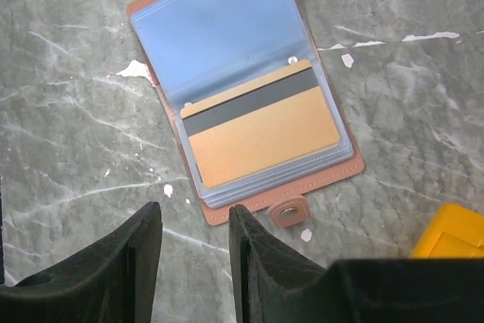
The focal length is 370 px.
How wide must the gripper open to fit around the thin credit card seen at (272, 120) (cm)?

5.4 centimetres

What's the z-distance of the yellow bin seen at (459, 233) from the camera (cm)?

18.1 centimetres

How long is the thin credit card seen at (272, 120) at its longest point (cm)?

8.5 centimetres

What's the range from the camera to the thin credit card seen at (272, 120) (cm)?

22.4 centimetres

